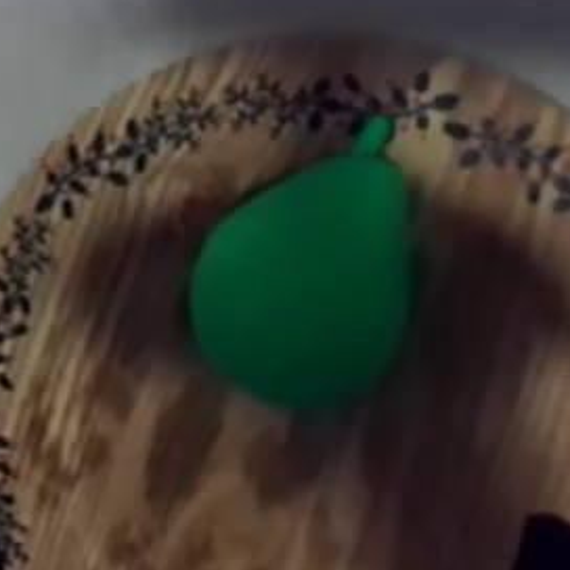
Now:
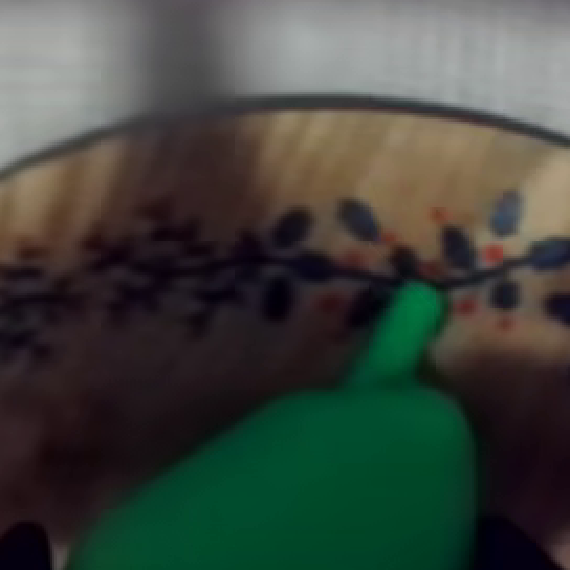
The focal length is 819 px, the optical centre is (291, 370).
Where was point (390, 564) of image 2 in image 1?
[350, 217]
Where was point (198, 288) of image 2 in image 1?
[276, 114]
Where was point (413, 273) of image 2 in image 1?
[378, 110]
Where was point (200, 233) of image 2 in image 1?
[279, 87]
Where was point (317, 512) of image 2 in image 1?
[318, 191]
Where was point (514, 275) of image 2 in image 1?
[426, 112]
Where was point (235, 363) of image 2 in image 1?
[291, 153]
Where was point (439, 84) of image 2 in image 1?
[397, 27]
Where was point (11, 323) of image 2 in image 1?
[181, 129]
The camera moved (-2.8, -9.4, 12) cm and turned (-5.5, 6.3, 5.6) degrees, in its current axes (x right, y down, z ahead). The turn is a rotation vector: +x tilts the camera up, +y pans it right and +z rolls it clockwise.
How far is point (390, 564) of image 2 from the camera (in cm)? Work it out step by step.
In image 1: (350, 217)
Lens distortion: too large to triangulate
Depth by eye ≈ 11.0 cm
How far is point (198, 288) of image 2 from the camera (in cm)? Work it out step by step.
In image 1: (276, 114)
Lens distortion: too large to triangulate
Depth by eye ≈ 12.9 cm
